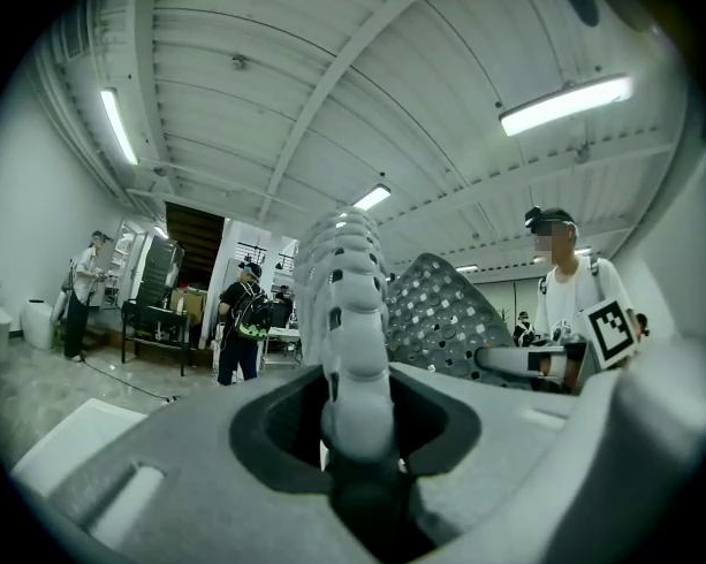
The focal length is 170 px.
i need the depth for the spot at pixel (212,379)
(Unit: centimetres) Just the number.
186.3
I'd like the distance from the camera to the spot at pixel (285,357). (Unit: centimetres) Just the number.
306.4
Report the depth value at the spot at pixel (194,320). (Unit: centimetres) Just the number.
219.9
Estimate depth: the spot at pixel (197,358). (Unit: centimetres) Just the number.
212.5
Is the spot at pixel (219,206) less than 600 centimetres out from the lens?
yes
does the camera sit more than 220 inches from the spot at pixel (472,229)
no
